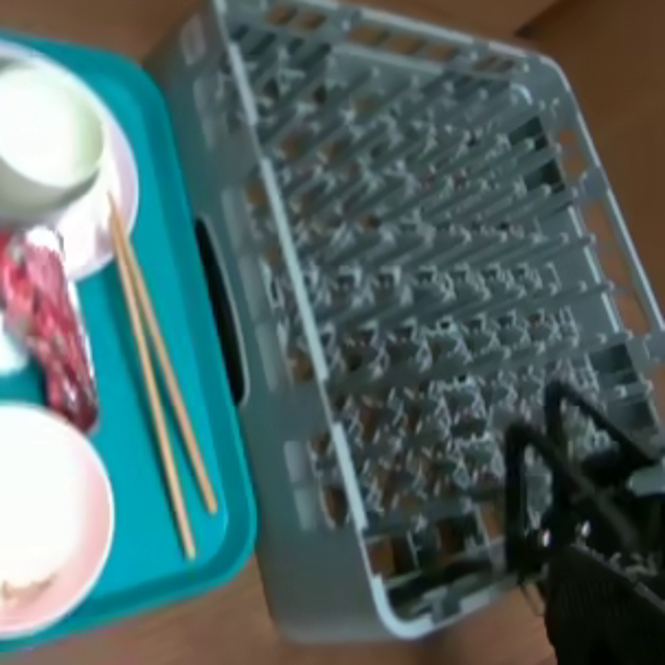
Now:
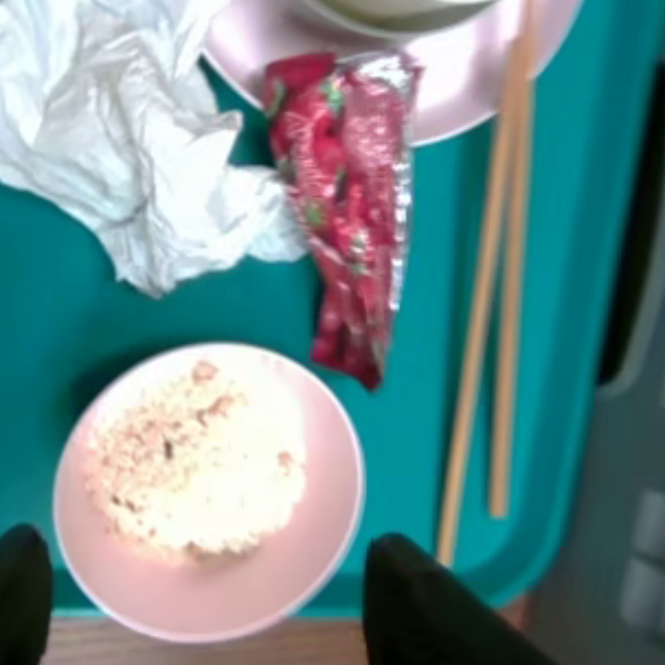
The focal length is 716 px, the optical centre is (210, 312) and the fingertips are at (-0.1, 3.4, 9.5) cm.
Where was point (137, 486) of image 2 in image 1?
out of view
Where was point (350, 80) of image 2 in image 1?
[22, 244]
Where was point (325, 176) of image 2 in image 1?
[24, 300]
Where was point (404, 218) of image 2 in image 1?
[81, 319]
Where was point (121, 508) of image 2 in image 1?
out of view
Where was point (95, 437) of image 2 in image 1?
out of view
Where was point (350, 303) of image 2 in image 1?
[64, 374]
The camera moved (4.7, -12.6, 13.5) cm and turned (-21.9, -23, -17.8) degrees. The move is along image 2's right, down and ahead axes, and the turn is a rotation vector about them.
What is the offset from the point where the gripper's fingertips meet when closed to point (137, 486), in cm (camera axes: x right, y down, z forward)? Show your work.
Same point in image 1: out of view, so can't triangulate
Estimated depth ~ 29.8 cm
Right of the camera = (x - centre x) * depth / focal length = (137 - 210) * 29.8 / 716 = -3.0 cm
Down from the camera = (y - centre y) * depth / focal length = (486 - 312) * 29.8 / 716 = 7.2 cm
From the fingertips = (right, down, depth) - fingertips = (-3.0, 7.2, 29.8) - (-0.1, 3.4, 9.5) = (-2.9, 3.8, 20.3) cm
Would the fingertips close on that exact spot? no
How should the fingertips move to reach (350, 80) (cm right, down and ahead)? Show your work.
Same point in image 1: (22, 244)
Lens distortion: small
Corrected for the turn = (22, 244) rotated by (21.9, 23, 17.8) degrees = (388, -69)
Disparity in y = -69 - 80 = -149 px
Pixels from centre = -69 - 312 = -381 px
Depth = (focal length * move down - pixels from centre * move ahead) / disparity = (716 * (-12.6) - (-381) * 13.5) / (-149) = (-9021.6 - (-5143.5)) / (-149) = -3878.1 / (-149) = 26.0 cm
Right of the camera = (x - centre x) * depth / focal length = (350 - 210) * 26.0 / 716 = 5.1 cm
Down from the camera = (y - centre y) * depth / focal length = (80 - 312) * 26.0 / 716 = -8.4 cm
From the fingertips = (right, down, depth) - fingertips = (5.1, -8.4, 26.0) - (-0.1, 3.4, 9.5) = (5.2, -11.8, 16.5) cm
Would the fingertips close on that exact spot? no
